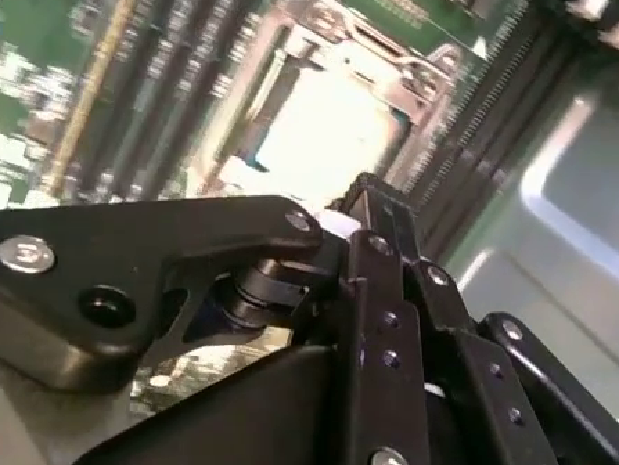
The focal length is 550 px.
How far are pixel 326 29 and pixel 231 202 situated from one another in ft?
0.331

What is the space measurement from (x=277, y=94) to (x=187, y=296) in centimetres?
11.2

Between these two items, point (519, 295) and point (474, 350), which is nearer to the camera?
point (474, 350)

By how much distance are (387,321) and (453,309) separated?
25 millimetres

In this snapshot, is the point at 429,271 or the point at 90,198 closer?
the point at 429,271

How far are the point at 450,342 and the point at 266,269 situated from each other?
3.6 cm

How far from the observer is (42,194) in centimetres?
19.1

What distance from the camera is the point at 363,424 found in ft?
0.220

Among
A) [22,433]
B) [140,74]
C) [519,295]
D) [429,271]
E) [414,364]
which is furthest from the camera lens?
[519,295]

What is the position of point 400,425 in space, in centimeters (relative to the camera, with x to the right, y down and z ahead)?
(1.2, 2.5, 7.0)

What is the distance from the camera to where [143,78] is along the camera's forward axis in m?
0.179

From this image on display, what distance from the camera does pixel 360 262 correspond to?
0.352ft

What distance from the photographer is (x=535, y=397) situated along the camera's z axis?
0.331ft

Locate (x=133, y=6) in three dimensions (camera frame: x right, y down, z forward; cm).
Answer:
(-5.2, -6.8, 16.8)

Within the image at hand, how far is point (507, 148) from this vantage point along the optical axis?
0.223 meters

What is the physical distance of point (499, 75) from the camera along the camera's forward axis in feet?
0.682

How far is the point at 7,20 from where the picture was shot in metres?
0.165

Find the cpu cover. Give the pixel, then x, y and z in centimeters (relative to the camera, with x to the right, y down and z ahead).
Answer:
(392,40), at (2.9, -6.7, 19.0)
